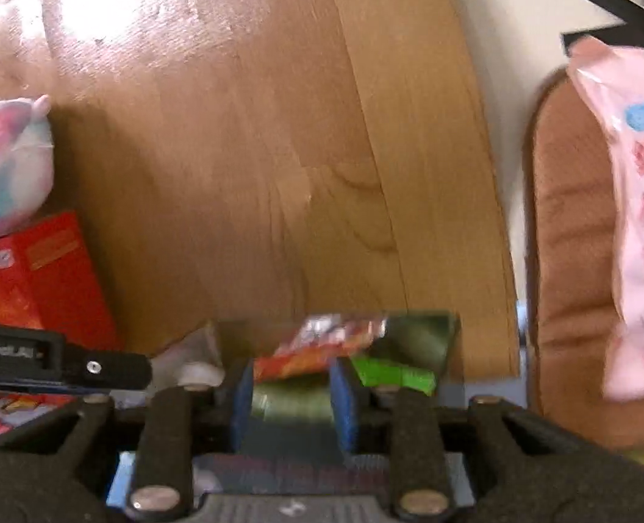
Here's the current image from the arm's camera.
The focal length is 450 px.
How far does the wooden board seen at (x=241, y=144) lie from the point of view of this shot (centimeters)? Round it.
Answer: 36 cm
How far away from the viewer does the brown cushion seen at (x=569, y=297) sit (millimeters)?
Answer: 321 mm
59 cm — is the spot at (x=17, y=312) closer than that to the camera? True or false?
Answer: true
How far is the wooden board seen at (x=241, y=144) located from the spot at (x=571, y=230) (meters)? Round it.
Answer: 0.27 m
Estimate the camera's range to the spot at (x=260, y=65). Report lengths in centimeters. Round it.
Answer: 33 cm
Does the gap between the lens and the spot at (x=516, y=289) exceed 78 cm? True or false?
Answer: false
